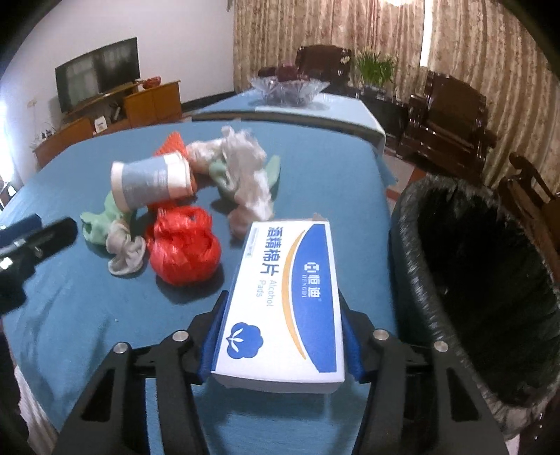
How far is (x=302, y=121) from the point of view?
0.511 metres

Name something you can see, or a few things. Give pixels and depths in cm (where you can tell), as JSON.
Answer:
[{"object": "lined bin", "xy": [490, 280]}, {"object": "alcohol pad box", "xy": [284, 301], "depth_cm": 9.8}]

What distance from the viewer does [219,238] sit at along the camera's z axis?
0.188 meters

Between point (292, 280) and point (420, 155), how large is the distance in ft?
6.522

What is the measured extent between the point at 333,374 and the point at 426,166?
2022 mm

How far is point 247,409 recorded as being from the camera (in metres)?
0.095

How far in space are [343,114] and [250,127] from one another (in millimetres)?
319

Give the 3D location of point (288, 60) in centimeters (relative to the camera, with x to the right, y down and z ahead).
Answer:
(11.8, -257.7, 232.7)

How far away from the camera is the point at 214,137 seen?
37.2 cm

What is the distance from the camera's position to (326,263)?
0.371ft

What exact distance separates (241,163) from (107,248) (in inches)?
5.61

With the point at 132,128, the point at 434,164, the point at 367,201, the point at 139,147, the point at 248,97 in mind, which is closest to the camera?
the point at 367,201

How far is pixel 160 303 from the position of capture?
14.0 cm

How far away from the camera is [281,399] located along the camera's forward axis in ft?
0.328

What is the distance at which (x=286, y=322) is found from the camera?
89 mm

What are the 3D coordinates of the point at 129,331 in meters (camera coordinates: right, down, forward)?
(-0.113, 0.070, 0.120)

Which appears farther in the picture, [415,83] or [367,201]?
[415,83]

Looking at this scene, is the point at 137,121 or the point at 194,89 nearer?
the point at 137,121
